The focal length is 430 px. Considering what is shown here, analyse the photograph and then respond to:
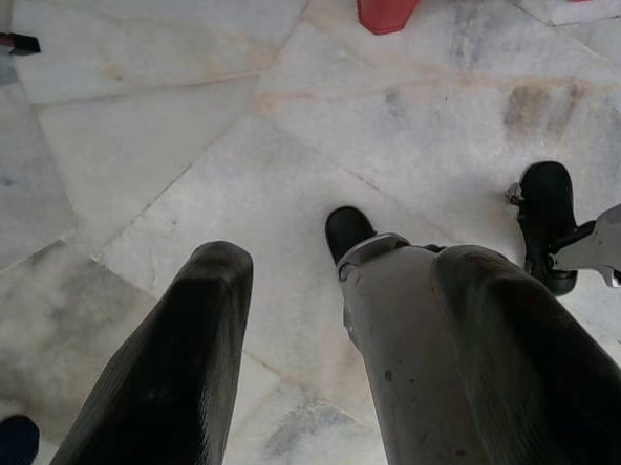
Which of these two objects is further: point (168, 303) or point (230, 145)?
point (230, 145)

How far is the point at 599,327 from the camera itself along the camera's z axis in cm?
62.5

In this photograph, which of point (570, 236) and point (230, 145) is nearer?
point (570, 236)

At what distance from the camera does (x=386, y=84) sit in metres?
0.604

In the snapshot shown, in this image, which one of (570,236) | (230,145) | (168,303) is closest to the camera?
(168,303)

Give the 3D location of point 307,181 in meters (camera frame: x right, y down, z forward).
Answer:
(-0.003, -0.073, 0.619)

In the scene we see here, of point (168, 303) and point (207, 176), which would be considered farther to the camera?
point (207, 176)

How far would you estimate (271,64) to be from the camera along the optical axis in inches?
23.80

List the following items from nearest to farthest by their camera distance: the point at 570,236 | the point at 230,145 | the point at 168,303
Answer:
1. the point at 168,303
2. the point at 570,236
3. the point at 230,145

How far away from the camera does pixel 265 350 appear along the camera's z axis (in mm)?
644

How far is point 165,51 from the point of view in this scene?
607 mm

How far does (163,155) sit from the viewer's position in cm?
62.0

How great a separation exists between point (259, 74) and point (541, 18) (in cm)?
40.0

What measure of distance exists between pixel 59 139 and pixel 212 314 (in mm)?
671

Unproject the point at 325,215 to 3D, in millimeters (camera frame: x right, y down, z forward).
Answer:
(23, -25, 623)

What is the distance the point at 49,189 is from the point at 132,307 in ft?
0.691

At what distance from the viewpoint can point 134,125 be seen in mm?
618

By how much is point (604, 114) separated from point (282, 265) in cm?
50.6

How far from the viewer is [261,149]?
2.021 ft

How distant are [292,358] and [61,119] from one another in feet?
1.586

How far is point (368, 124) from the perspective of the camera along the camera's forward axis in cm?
60.9

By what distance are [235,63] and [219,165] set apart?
145 mm

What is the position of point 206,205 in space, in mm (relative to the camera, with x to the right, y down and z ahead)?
(-150, -39, 626)
